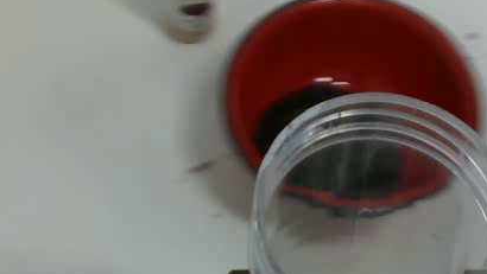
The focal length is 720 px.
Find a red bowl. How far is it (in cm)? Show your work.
Pixel: (368, 43)
Endpoints: (226, 93), (458, 50)
Apparent span = sqrt((458 - 226)^2 + (93 - 50)^2) = 236 px
Actual span ≈ 14.4 cm
Depth = focal length * actual span / apparent span = 720 * 14.4 / 236 = 43.9 cm
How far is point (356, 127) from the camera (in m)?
0.187
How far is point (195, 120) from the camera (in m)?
0.479
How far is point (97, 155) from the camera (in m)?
0.464
